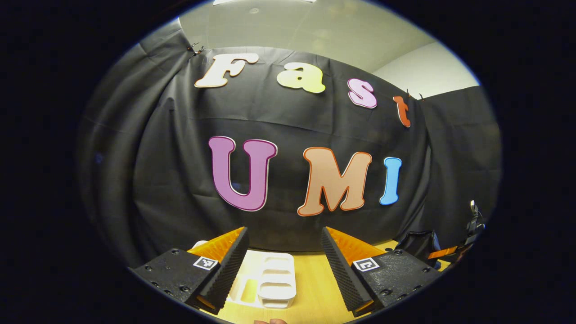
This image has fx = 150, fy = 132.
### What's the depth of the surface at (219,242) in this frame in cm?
The depth is 9.4 cm.

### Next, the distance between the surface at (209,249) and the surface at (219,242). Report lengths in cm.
It's about 1.5 cm.

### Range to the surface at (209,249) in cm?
It's about 8.0 cm away.

